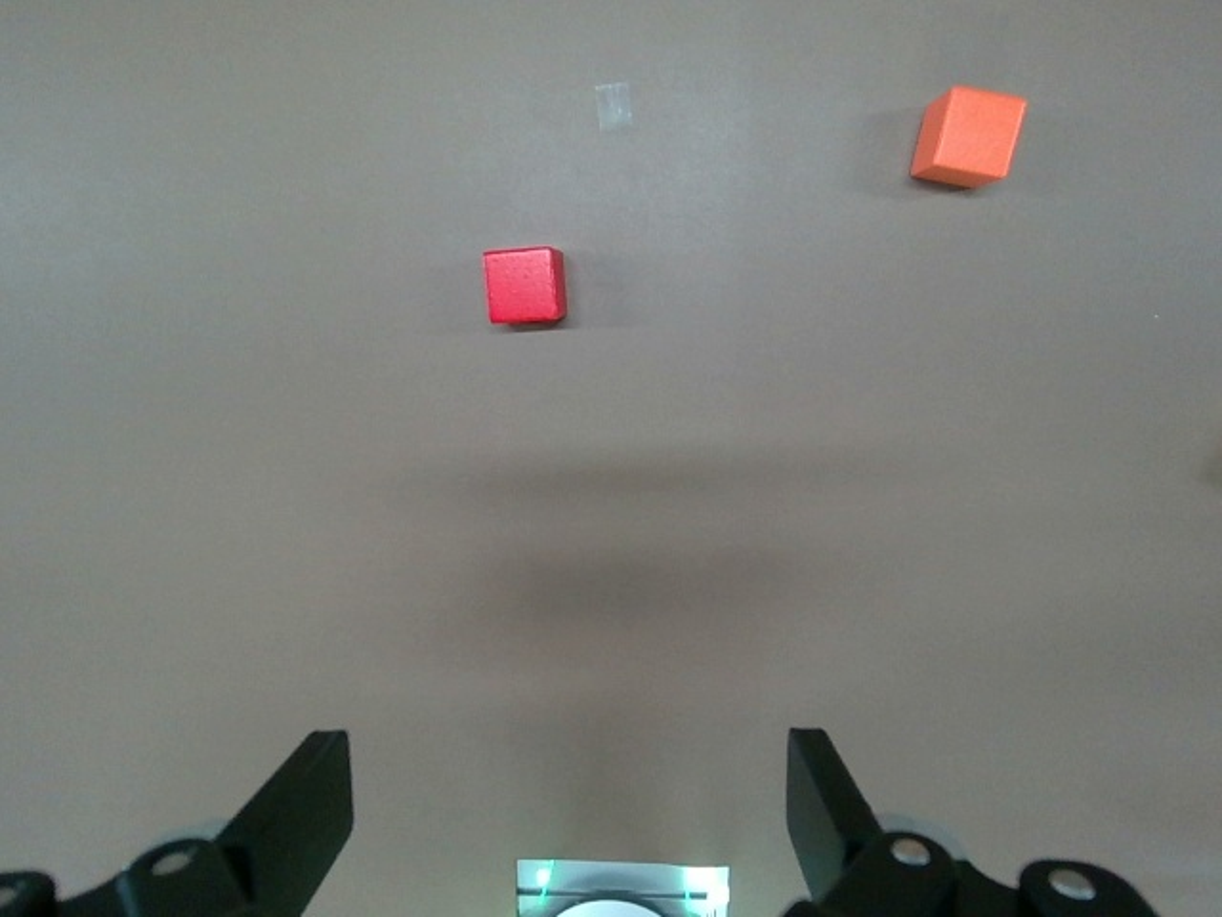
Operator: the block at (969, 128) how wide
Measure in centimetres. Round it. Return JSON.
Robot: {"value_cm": 6}
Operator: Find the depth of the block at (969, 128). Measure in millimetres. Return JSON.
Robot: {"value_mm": 482}
